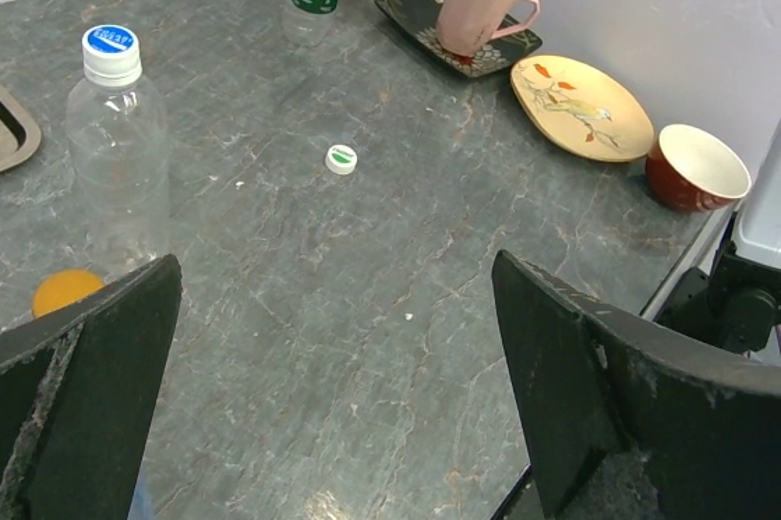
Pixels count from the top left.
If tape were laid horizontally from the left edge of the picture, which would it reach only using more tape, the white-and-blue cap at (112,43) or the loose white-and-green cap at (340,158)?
the loose white-and-green cap

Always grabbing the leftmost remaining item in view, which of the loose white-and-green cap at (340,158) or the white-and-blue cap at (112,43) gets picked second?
the loose white-and-green cap

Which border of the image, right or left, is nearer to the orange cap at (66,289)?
left

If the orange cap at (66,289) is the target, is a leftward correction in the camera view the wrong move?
no

